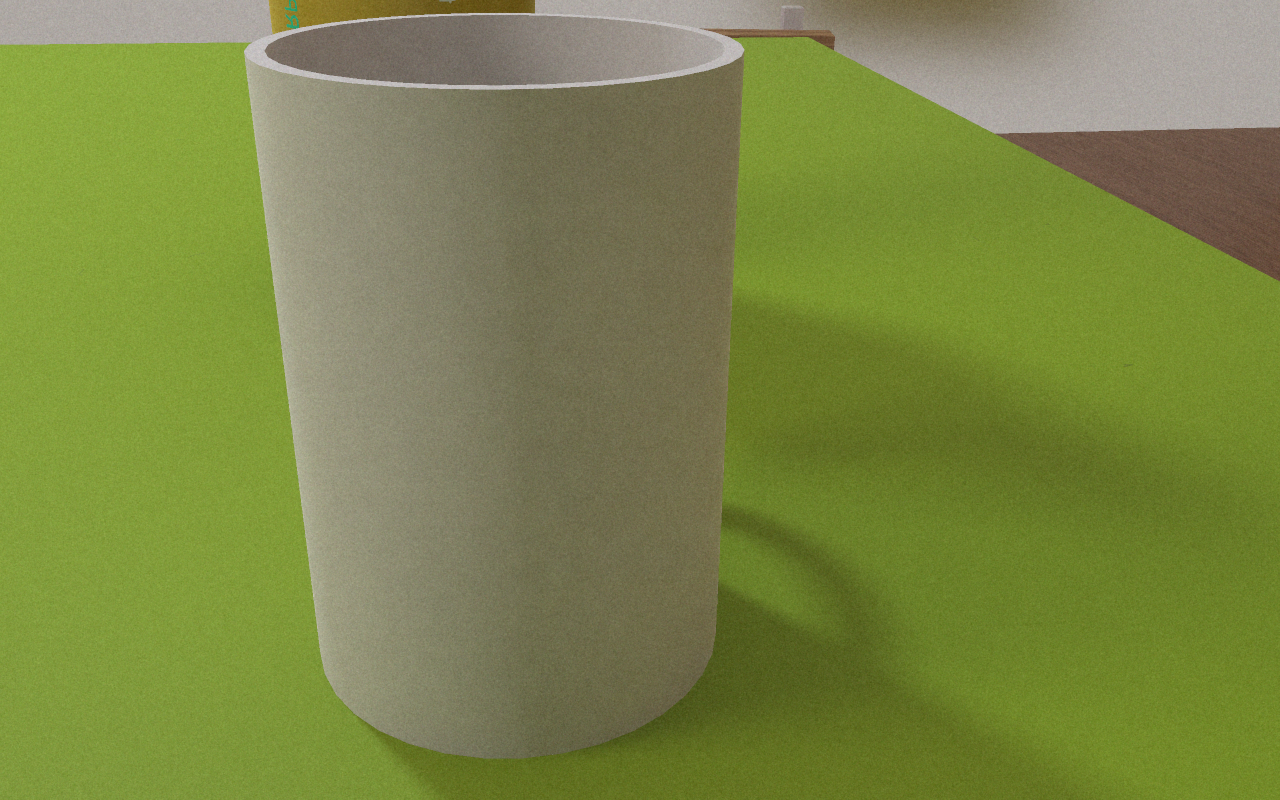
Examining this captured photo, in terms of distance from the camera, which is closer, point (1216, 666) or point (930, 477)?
point (1216, 666)

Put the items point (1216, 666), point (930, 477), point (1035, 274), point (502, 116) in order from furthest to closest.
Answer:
point (1035, 274)
point (930, 477)
point (1216, 666)
point (502, 116)

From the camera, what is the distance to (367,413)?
7.03 inches

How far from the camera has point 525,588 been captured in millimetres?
187

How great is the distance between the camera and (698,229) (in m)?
0.18

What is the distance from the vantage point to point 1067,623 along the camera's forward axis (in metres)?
0.24

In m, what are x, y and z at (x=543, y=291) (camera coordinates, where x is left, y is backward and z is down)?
(0.014, -0.166, -0.015)

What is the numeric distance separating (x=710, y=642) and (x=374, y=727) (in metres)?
0.06

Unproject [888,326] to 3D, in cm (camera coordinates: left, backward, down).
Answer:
(-8.2, -38.8, -2.4)

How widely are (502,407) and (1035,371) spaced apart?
23.0 centimetres

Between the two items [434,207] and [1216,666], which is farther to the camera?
[1216,666]

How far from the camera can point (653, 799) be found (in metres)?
0.19

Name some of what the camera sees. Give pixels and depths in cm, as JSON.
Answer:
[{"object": "mug", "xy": [505, 361], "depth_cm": 17.0}]

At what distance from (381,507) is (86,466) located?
5.77 inches

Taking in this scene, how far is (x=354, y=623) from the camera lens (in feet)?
0.66

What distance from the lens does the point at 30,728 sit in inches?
8.15

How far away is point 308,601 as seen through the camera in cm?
24.3

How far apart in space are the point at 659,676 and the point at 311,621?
0.08 m
